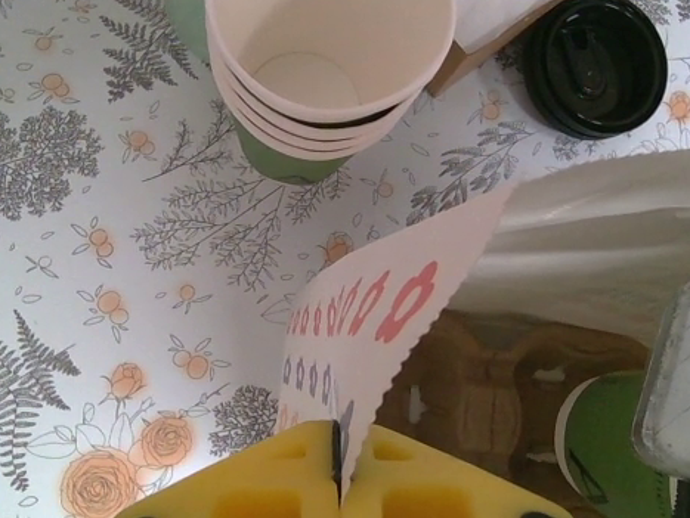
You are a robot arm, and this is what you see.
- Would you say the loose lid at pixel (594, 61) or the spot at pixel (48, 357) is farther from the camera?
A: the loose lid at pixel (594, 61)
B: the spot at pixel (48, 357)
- A
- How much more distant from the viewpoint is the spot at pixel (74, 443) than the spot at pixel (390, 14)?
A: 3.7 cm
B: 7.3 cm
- B
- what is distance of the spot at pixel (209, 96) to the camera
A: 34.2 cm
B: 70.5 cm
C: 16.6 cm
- A
